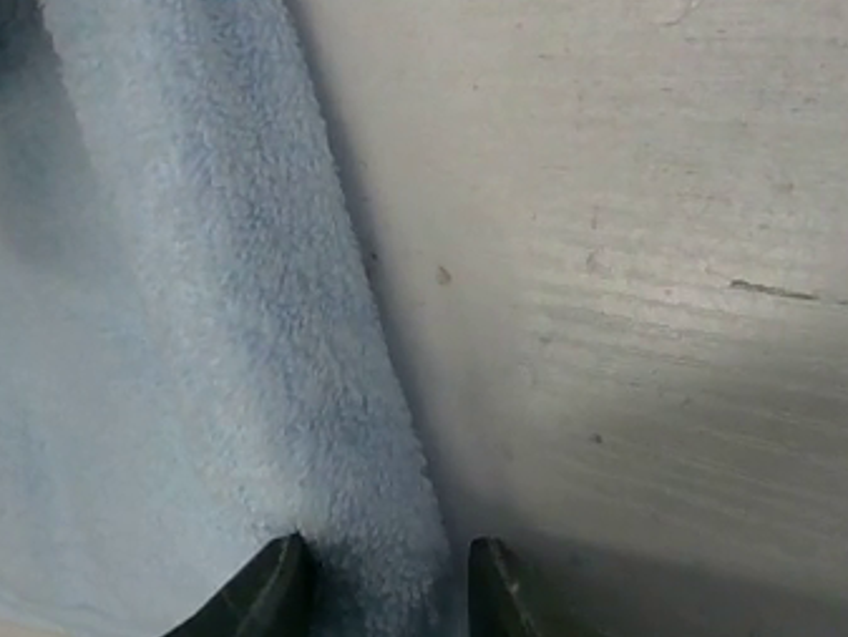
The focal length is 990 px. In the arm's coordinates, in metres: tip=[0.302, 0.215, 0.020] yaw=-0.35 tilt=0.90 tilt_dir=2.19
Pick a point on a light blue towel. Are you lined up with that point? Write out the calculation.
Light blue towel: pixel (56, 313)
Spot straight below the gripper: (388, 560)
Offset right in the image ≈ -0.105 m
Offset up in the image ≈ 0.016 m
Image right, in the arm's axes = (cos(yaw), sin(yaw)) = (cos(-0.35), sin(-0.35)) = (0.939, -0.343)
Image up, in the arm's axes = (-sin(yaw), cos(yaw)) = (0.343, 0.939)
Move = offset right × image right + offset up × image up = -0.105 × (0.939, -0.343) + 0.016 × (0.343, 0.939) = (-0.093, 0.051) m
Target = tip + move = (0.302, 0.215) + (-0.093, 0.051) = (0.209, 0.266) m
Distance to move = √((-0.093)² + 0.051²) = 0.106 m
Lined up (within 0.02 m)? 0.106 ≥ 0.02, so no
